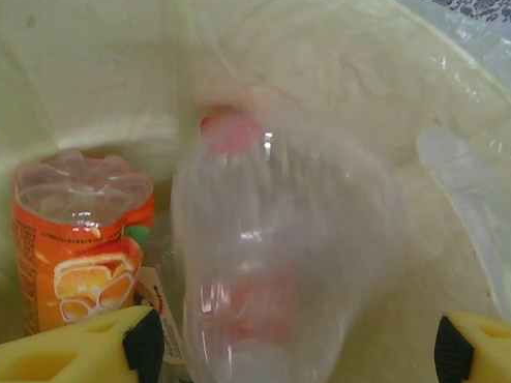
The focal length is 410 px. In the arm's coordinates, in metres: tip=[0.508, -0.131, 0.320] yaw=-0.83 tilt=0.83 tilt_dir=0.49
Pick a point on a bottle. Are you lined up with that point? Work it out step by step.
Bottle: at (83, 210)
Spot straight below the gripper: (235, 327)
Gap right in the picture ≈ -0.076 m
Gap up in the picture ≈ 0.050 m
Picture right, in the arm's axes = (cos(yaw), sin(yaw)) = (cos(-0.83), sin(-0.83)) = (0.675, -0.738)
Picture up, in the arm's axes = (-sin(yaw), cos(yaw)) = (0.738, 0.675)
Move = gap right · picture right + gap up · picture up = -0.076 · (0.675, -0.738) + 0.050 · (0.738, 0.675) = (-0.014, 0.090) m
Target = tip + move = (0.508, -0.131) + (-0.014, 0.090) = (0.494, -0.041) m
Distance to move = √((-0.014)² + 0.090²) = 0.091 m
Lined up (within 0.02 m)? 0.091 ≥ 0.02, so no
